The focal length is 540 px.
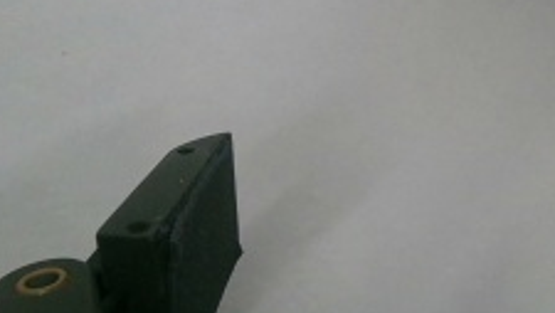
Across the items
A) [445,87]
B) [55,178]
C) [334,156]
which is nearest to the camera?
[55,178]

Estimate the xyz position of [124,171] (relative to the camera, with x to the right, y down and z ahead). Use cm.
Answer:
(-3.8, 0.4, 14.2)

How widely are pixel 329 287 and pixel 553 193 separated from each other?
0.293ft

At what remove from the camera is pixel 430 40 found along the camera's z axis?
0.606 ft

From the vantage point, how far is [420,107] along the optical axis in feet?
0.57

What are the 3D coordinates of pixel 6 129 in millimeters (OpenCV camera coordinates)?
(-65, -7, 140)

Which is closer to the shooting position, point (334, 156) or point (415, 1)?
point (334, 156)

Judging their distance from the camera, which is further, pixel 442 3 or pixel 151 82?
pixel 442 3

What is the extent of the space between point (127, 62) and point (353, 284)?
0.286 feet

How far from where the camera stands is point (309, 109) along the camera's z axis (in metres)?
0.16

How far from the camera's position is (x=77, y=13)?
15.6 cm

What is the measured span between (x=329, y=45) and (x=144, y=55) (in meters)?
0.06

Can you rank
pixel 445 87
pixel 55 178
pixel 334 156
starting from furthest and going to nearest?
1. pixel 445 87
2. pixel 334 156
3. pixel 55 178

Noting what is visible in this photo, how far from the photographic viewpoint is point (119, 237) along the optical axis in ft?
0.23

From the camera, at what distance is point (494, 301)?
153 mm

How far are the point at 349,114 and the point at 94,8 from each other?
0.257ft

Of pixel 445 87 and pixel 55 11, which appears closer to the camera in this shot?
pixel 55 11

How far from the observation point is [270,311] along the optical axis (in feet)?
0.45

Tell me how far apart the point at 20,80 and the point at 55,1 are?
0.085 feet

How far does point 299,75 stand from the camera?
0.17 meters

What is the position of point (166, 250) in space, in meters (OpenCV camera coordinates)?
(-0.014, 0.012, 0.071)

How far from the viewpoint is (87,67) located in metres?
0.15
